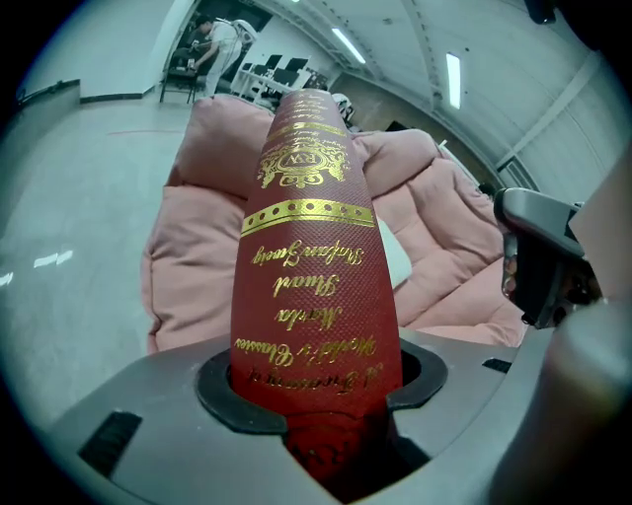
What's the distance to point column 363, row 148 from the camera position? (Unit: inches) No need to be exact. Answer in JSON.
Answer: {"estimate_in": 13}
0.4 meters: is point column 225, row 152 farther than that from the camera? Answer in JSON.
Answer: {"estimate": false}
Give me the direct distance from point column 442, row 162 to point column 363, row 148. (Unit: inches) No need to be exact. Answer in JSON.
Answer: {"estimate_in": 11}
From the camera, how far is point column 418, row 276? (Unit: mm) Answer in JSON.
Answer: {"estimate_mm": 318}
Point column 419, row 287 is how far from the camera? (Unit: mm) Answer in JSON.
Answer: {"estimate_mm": 306}
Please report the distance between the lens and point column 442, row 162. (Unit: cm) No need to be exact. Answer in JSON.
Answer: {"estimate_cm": 35}
